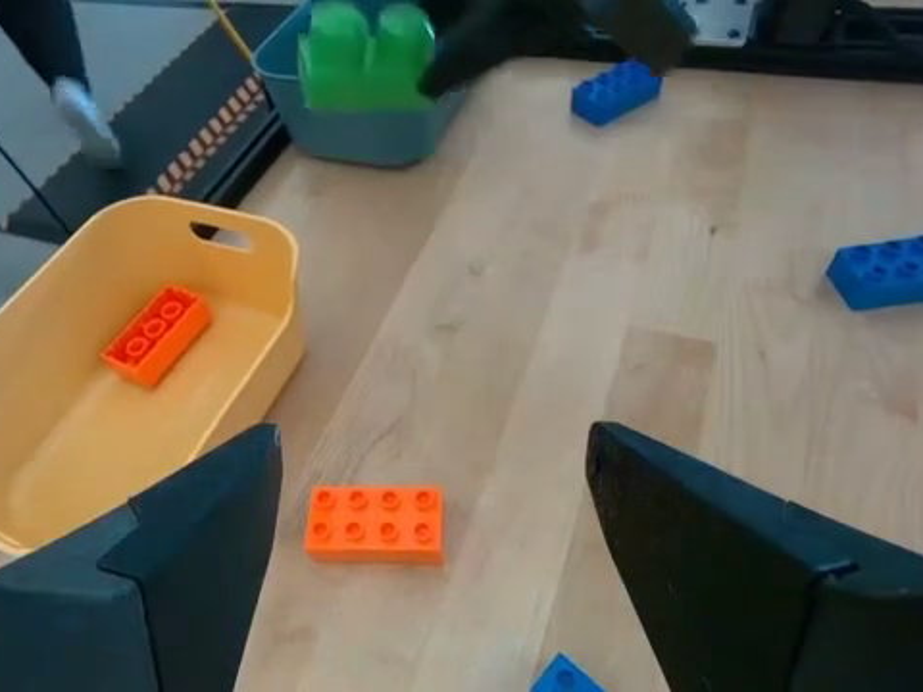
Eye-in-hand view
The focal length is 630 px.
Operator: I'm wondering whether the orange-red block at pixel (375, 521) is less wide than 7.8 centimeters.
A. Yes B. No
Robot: A.
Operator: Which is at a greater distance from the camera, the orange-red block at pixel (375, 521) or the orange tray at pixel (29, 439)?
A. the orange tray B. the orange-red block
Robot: A.
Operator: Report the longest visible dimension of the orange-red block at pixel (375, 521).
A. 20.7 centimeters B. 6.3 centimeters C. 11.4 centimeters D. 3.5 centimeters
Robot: B.
